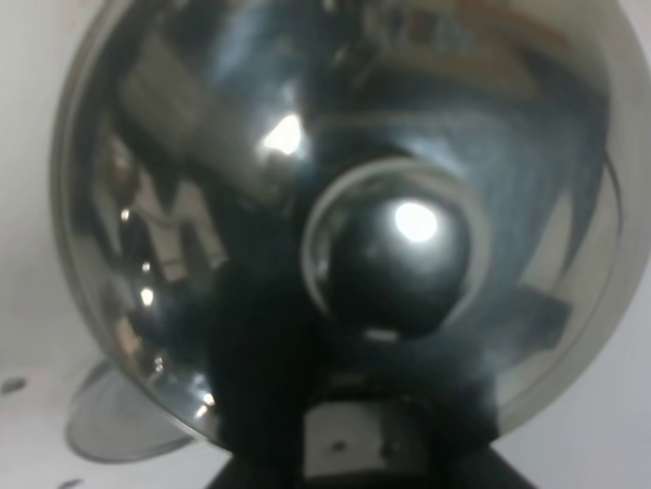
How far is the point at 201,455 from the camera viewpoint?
0.405m

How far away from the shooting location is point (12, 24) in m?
0.162

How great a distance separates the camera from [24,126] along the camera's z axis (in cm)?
18.3

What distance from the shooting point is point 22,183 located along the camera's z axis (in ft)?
0.642

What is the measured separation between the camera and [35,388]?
269 mm

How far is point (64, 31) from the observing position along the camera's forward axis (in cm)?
17.0

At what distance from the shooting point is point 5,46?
164 millimetres

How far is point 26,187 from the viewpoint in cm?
19.8
